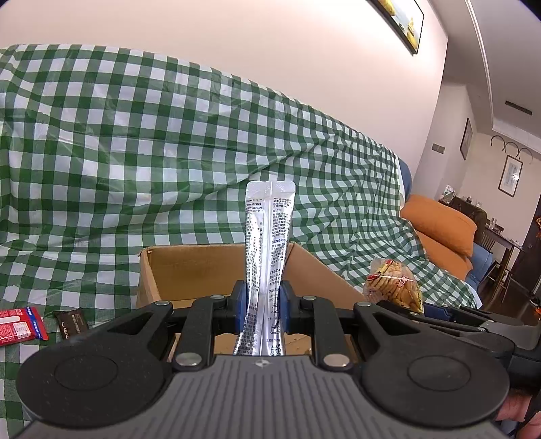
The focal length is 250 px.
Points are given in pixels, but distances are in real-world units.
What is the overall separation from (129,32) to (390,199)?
1.30m

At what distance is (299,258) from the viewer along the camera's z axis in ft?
1.51

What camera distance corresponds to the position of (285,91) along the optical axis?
0.78 m

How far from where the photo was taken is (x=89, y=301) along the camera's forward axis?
31.9 centimetres

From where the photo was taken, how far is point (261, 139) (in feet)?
2.16

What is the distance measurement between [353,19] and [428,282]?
1.19m

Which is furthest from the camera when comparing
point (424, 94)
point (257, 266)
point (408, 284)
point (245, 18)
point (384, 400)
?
point (424, 94)

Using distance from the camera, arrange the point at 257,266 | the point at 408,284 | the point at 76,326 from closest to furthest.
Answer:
1. the point at 257,266
2. the point at 408,284
3. the point at 76,326

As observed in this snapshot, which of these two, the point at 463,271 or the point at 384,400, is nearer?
the point at 384,400

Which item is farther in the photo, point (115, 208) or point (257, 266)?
point (115, 208)

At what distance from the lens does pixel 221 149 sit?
595 mm

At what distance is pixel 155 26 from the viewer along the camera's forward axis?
461mm

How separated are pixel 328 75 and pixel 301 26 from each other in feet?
0.78

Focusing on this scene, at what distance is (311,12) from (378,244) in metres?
1.00

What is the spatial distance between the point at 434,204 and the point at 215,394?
1.52m

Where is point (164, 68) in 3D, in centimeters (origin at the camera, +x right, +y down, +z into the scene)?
(-22.8, -36.3, 46.3)

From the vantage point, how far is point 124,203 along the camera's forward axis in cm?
45.8

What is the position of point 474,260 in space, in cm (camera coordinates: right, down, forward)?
(117.6, 19.6, 102.3)

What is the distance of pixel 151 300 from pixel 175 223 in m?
0.34

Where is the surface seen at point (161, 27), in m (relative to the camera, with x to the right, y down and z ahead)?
(-0.273, -0.529, 0.471)

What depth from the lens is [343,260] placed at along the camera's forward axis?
0.78 m

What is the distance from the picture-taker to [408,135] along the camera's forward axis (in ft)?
4.74

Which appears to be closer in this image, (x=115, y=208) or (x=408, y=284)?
(x=408, y=284)
